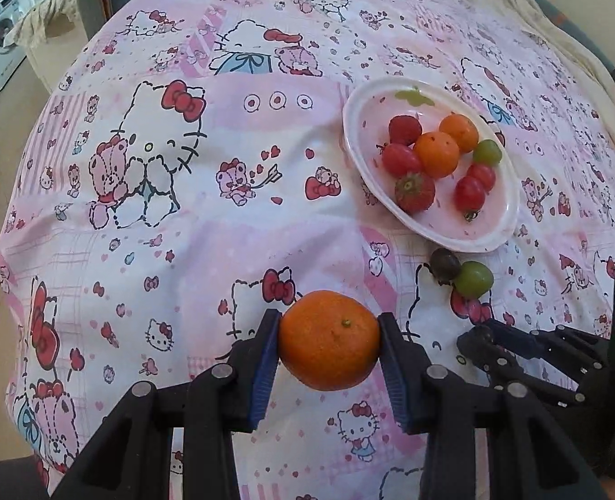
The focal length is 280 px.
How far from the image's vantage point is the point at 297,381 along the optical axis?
156 millimetres

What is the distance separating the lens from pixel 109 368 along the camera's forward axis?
12.5cm

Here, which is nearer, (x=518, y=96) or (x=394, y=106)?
(x=394, y=106)

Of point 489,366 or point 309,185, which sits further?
point 309,185

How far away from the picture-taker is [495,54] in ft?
1.112

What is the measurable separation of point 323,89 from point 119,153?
0.184 metres

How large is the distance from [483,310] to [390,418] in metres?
0.125

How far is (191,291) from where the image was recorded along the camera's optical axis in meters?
0.153

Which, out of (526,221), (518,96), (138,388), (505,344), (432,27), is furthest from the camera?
(432,27)

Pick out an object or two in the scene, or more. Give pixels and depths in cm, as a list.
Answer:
- white plate [498, 229]: 21.2 cm
- dark grape [444, 264]: 18.9 cm
- orange tangerine [330, 340]: 9.5 cm
- pink cartoon-print cloth [190, 229]: 16.5 cm

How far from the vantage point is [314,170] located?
21.1 cm

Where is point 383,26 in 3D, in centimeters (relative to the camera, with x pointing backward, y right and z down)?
(-30.7, 10.7, -33.6)

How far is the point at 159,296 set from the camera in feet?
0.468

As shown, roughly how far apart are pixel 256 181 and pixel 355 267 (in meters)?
0.098

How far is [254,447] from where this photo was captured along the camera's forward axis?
0.135 m

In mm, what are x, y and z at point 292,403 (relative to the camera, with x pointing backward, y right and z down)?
(-150, -10, 93)

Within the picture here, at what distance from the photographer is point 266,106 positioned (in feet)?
0.687

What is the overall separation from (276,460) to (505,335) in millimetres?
183
